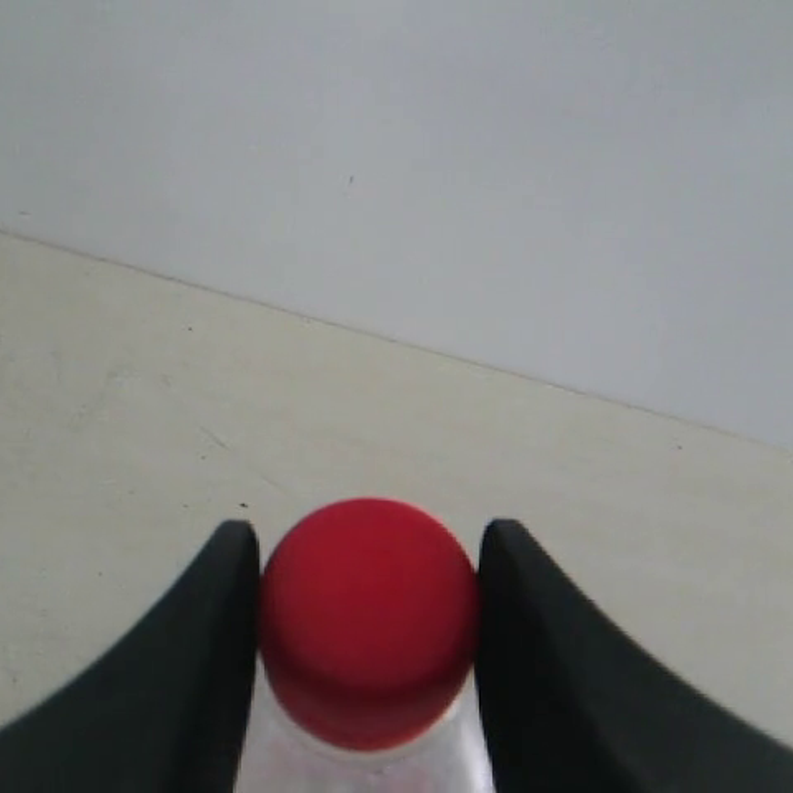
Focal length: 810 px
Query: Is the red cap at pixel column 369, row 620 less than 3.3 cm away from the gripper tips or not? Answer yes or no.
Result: Yes
